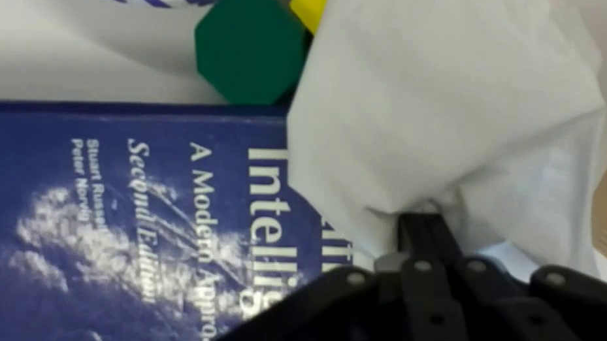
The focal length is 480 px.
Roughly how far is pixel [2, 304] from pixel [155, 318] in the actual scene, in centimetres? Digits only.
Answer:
6.3
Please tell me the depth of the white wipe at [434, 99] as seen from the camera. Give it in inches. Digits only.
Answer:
5.8
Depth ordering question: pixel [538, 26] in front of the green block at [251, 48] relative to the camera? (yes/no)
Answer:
Yes
